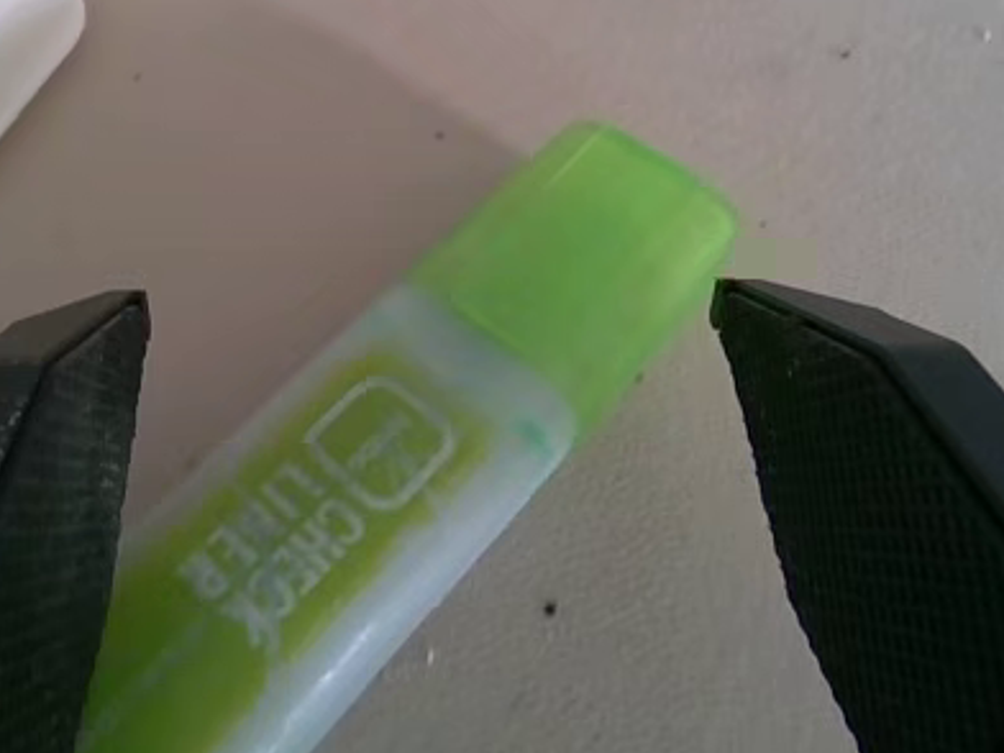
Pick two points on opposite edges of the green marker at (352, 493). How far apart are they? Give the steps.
Real span ~ 2.6 cm
Edges: (259, 411), (455, 584)
Span in pixels = sqrt((455 - 259)**2 + (584 - 411)**2) = 261 px
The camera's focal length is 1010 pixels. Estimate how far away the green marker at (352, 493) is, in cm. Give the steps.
Distance from the camera = focal length * real span / span in pixels = 1010 * 2.6 / 261 = 10.1 cm
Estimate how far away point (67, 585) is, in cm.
7.3
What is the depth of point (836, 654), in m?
0.079
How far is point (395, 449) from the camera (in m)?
0.099
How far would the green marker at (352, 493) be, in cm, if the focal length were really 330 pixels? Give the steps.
Distance from the camera = focal length * real span / span in pixels = 330 * 2.6 / 261 = 3.3 cm
